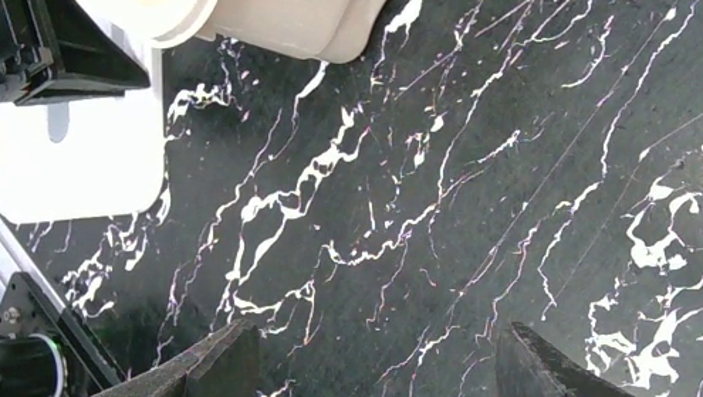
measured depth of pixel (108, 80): 44.6 cm
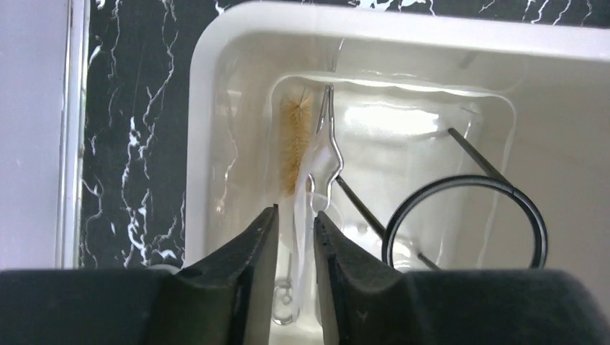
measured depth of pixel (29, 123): 29.1 cm
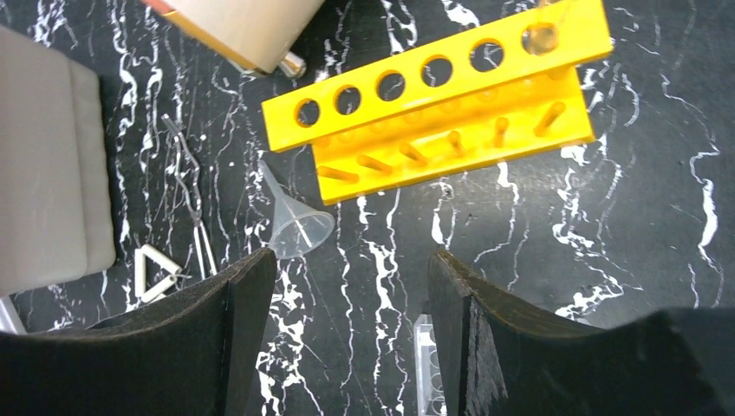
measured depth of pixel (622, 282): 28.9 cm
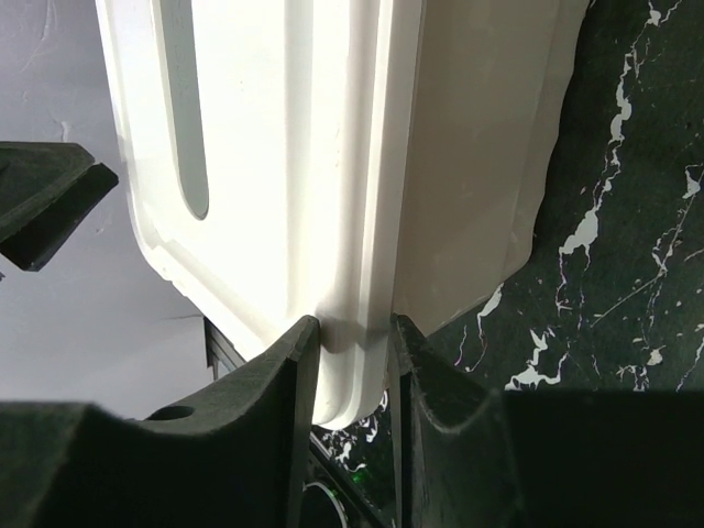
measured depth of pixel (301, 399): 11.0 cm
